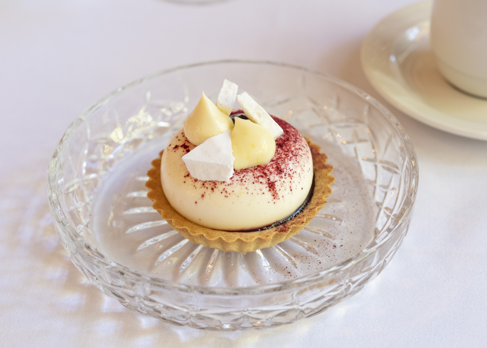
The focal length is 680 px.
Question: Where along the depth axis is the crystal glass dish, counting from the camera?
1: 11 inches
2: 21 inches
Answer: 1

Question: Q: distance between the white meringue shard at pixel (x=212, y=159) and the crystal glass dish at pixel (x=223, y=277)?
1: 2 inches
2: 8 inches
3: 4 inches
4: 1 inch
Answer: 1

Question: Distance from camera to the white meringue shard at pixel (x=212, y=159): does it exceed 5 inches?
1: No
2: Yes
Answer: 2

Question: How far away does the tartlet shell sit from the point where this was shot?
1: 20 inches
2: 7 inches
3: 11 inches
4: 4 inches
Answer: 3

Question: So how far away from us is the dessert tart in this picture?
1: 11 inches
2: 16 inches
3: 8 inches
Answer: 1

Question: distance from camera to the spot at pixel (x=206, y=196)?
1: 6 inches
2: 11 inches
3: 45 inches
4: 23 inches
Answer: 2

